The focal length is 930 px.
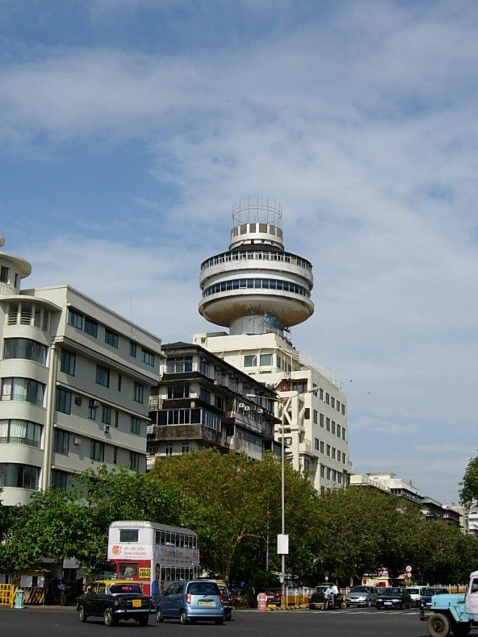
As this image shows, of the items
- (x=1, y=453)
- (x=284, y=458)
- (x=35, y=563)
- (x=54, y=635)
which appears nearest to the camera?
(x=54, y=635)

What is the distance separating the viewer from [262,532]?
63971 mm

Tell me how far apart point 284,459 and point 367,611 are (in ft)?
37.6

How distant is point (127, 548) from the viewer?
4098cm

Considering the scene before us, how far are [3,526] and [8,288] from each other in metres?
17.0

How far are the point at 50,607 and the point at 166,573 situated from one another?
7.41 meters

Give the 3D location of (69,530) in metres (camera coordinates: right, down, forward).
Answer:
(-8.77, 10.95, 48.10)

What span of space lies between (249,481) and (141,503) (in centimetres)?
1320

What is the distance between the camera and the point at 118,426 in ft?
229

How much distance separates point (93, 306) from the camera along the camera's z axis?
66417 mm

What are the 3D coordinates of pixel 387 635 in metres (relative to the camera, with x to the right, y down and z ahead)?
(4.69, 10.01, 29.20)

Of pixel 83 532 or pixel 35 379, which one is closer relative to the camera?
pixel 83 532

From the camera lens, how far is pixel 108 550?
41346 millimetres

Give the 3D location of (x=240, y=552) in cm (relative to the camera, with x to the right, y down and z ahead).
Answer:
(8, 1640, 6498)

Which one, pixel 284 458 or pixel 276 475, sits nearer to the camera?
pixel 276 475

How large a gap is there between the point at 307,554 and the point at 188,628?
4544 cm

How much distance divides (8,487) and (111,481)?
832 cm

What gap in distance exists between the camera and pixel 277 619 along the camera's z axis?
137ft

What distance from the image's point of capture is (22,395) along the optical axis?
58.8 meters

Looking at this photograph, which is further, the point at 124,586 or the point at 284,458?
the point at 284,458

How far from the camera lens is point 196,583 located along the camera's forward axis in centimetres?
3463

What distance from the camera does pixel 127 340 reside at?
234 ft

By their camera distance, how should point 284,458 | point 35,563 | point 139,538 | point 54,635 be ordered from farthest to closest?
1. point 284,458
2. point 35,563
3. point 139,538
4. point 54,635
